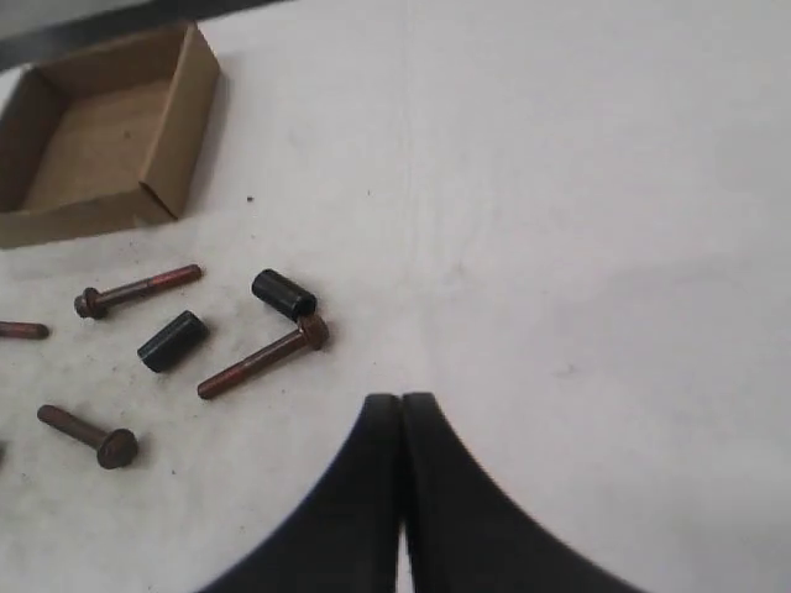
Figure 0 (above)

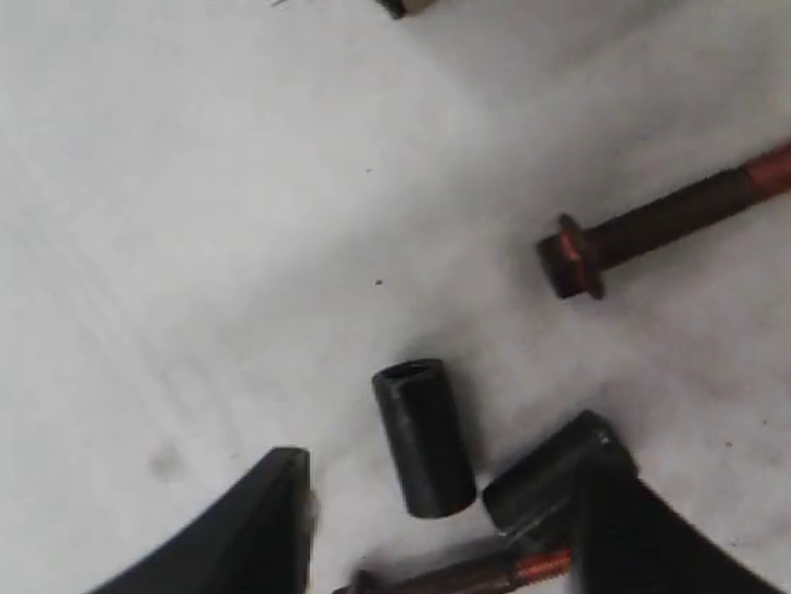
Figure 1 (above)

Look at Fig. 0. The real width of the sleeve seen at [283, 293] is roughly 1.7 centimetres.
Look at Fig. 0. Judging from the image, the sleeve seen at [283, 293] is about 3.8 centimetres long.
